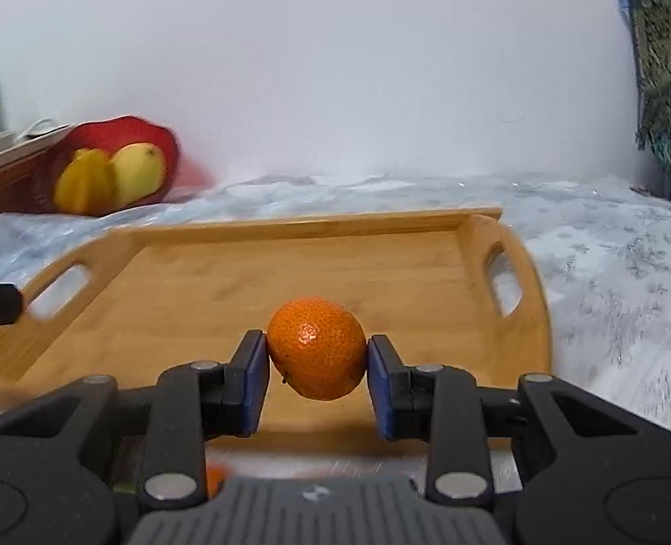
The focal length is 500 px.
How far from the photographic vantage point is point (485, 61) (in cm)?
65.8

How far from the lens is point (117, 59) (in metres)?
0.713

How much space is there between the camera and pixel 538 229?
44.7cm

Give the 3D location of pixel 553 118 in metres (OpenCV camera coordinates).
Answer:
(0.336, -0.228, 0.681)

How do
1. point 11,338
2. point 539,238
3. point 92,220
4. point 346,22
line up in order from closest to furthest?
1. point 11,338
2. point 539,238
3. point 92,220
4. point 346,22

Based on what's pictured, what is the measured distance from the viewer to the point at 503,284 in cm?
32.7

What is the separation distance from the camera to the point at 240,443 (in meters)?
0.233

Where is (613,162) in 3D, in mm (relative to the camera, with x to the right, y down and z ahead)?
(450, -166, 696)

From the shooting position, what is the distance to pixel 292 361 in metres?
0.138

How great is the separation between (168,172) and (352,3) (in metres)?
0.359

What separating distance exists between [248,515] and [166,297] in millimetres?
345

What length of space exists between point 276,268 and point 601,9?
2.043ft

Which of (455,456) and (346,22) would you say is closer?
(455,456)

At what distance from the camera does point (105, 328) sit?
0.340m

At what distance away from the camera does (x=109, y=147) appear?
2.299ft

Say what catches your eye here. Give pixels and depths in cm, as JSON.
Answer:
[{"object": "small mandarin", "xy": [318, 355], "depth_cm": 13.6}]

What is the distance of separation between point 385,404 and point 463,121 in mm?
673

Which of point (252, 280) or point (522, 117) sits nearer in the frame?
point (252, 280)
